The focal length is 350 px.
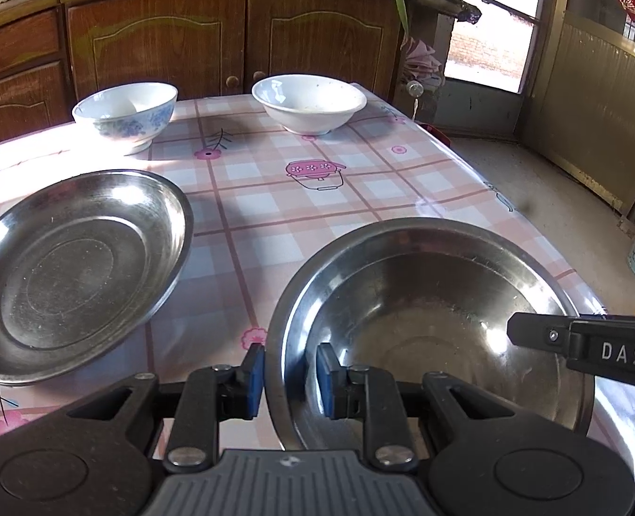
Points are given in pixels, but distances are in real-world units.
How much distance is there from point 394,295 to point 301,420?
0.094m

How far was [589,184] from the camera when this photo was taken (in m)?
1.600

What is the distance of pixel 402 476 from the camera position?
52 mm

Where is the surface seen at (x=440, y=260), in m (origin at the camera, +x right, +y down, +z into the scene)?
(0.071, 0.001, 0.195)

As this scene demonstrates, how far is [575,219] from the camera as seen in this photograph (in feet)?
4.438

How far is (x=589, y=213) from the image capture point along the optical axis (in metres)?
1.437

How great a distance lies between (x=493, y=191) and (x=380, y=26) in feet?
1.871

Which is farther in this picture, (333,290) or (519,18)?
(519,18)

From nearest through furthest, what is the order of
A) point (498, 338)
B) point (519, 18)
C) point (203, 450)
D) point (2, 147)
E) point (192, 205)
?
point (203, 450)
point (498, 338)
point (192, 205)
point (2, 147)
point (519, 18)

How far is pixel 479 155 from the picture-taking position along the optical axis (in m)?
1.653

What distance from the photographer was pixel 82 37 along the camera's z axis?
481 mm

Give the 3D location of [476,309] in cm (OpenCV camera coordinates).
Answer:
(9.4, 2.9, 19.0)

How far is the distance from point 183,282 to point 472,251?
0.188m

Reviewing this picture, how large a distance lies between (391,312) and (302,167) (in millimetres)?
229

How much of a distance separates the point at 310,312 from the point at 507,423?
11.3cm

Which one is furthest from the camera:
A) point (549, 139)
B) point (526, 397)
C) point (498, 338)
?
point (549, 139)

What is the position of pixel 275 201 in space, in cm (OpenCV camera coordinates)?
(-3.9, -5.2, 32.0)

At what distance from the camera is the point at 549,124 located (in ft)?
5.651

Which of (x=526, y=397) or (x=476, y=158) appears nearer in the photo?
(x=526, y=397)

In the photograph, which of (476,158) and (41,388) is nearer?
(41,388)

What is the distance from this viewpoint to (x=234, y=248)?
0.265m

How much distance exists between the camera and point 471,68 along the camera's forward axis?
1.636 m

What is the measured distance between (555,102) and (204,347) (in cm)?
231.9
